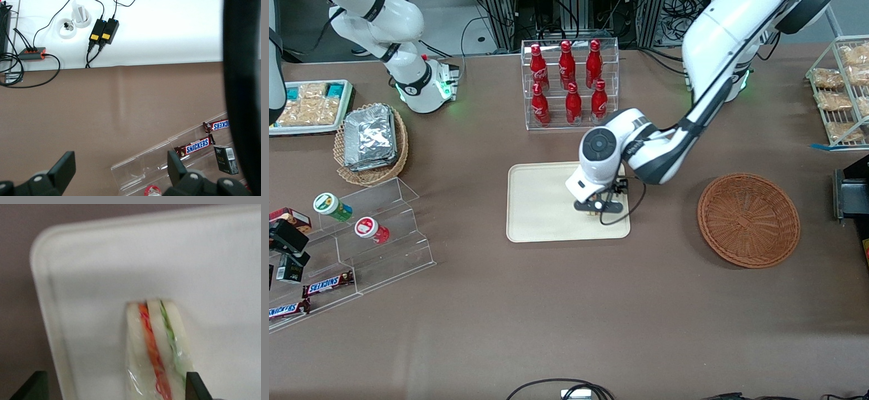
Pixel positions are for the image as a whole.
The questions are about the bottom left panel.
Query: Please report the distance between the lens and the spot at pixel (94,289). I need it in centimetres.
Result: The spot at pixel (94,289) sits about 23.2 cm away.
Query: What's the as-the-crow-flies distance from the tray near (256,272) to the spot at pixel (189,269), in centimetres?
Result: ~6.3 cm
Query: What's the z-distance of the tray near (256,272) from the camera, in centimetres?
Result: 21.8 cm.
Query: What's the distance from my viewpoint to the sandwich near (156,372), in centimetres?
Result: 19.2 cm, roughly.
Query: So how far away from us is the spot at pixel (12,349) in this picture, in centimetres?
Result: I'd say 26.2 cm.
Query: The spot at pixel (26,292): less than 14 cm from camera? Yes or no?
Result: no
